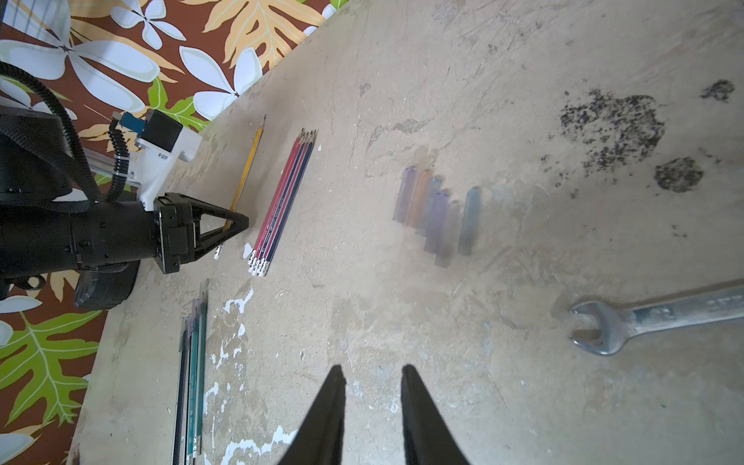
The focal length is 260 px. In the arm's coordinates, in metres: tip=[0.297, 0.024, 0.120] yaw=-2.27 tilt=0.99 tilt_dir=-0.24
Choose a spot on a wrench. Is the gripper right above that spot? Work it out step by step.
Wrench: at (641, 318)
Where the gripper would land: (459, 364)
Offset right in the picture ≈ 0.098 m
Offset up in the picture ≈ 0.025 m
Picture right, in the arm's axes = (cos(yaw), sin(yaw)) = (cos(-2.27), sin(-2.27)) = (-0.644, -0.765)
Picture up, in the arm's axes = (-sin(yaw), cos(yaw)) = (0.765, -0.644)
Move = offset right · picture right + offset up · picture up = 0.098 · (-0.644, -0.765) + 0.025 · (0.765, -0.644) = (-0.044, -0.091) m
Target = tip + move = (0.297, 0.024) + (-0.044, -0.091) = (0.253, -0.067) m
Length of the move = √((-0.044)² + (-0.091)²) = 0.101 m
Lined up (within 0.02 m)? 0.101 ≥ 0.02, so no
